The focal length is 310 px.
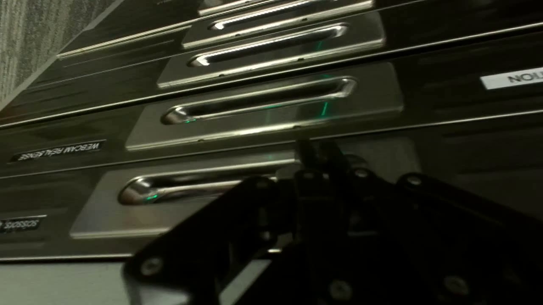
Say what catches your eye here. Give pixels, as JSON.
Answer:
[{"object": "top drawer", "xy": [64, 191]}]

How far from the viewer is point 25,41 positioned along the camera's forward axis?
1.005 meters

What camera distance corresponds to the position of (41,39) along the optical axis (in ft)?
3.257
